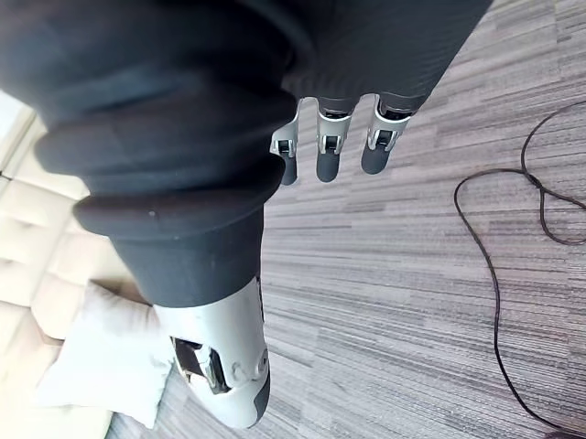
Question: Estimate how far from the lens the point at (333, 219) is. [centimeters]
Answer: 86.8

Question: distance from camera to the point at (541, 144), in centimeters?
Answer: 58.7

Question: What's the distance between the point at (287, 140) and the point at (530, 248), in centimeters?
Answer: 63.3

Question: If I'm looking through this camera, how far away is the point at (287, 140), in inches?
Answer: 5.7

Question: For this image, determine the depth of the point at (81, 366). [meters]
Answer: 0.902

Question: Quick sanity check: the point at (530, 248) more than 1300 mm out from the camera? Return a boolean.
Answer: False

